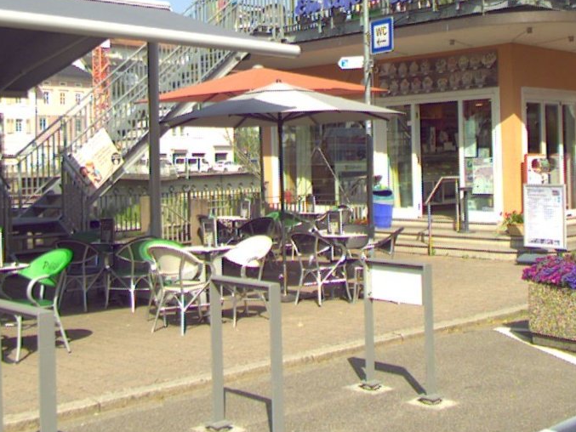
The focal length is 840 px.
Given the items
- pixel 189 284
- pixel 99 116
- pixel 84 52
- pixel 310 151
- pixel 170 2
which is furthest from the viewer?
pixel 310 151

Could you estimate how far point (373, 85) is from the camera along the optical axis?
44.6ft

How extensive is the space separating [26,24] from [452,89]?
9.98 m

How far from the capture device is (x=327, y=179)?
1905 centimetres

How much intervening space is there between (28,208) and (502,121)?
26.5 ft

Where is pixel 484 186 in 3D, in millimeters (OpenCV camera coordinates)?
(3303, -507, 14798)

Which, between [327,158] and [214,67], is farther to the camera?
[327,158]

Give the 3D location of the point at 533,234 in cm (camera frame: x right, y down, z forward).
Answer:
(360, 24, 1302)

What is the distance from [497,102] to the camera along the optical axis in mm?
14410

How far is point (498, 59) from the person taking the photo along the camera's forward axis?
14316 millimetres

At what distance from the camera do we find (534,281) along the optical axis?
7417mm

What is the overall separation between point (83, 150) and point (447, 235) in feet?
20.3

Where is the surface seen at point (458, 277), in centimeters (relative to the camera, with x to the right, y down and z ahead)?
(219, 76, 1139)

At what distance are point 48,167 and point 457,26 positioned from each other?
7115mm

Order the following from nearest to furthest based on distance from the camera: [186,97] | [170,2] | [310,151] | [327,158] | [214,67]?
[170,2]
[186,97]
[214,67]
[327,158]
[310,151]

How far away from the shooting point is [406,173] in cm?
1632

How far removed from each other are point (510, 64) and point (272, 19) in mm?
6668

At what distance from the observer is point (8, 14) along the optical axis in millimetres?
6162

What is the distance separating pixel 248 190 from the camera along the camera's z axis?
16259 mm

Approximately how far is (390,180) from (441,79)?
6.86ft

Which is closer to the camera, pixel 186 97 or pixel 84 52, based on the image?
pixel 84 52

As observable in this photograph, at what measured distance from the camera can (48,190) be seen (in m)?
14.2

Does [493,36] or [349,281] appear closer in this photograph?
[349,281]
